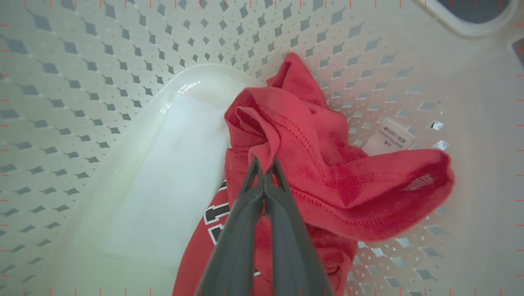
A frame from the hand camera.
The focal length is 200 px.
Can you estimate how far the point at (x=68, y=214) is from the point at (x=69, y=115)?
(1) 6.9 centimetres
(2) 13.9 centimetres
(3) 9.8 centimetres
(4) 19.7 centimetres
1

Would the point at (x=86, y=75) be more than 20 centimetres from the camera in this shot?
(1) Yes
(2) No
2

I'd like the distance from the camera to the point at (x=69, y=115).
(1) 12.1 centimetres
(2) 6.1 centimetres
1

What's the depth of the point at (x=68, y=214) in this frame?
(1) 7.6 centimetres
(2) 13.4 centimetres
2

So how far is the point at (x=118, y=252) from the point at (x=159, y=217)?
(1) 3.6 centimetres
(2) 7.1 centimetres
1

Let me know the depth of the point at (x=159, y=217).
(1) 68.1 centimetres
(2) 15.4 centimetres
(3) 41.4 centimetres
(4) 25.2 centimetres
2

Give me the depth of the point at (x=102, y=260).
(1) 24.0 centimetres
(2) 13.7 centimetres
2

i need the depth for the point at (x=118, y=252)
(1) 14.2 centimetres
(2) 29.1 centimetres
1

